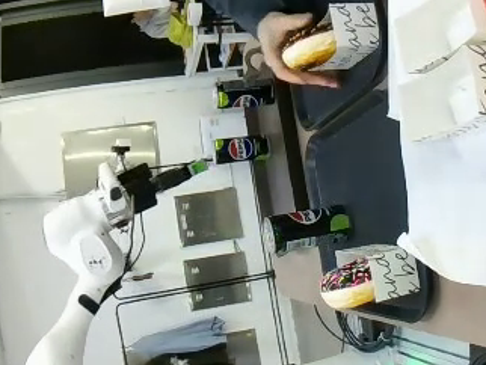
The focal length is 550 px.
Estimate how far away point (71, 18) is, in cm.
317.6
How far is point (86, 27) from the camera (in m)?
3.208
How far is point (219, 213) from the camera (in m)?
3.260
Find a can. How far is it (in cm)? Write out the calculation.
Position in the image: (302, 230)
Opposite edges: (264, 238), (349, 218)
Apparent size = √((349 - 264)² + (238 - 218)²) = 87 px
Physical size ≈ 12.2 cm
Distance = focal length · physical size / apparent size = 550 · 12.2 / 87 = 77.1 cm
